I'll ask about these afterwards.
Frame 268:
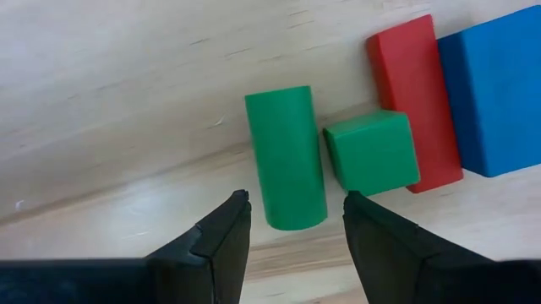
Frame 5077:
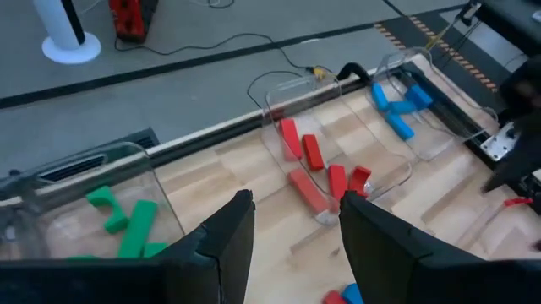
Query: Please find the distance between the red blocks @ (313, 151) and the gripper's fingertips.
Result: 436 millimetres
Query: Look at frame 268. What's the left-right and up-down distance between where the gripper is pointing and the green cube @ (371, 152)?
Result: right: 30 millimetres, up: 18 millimetres
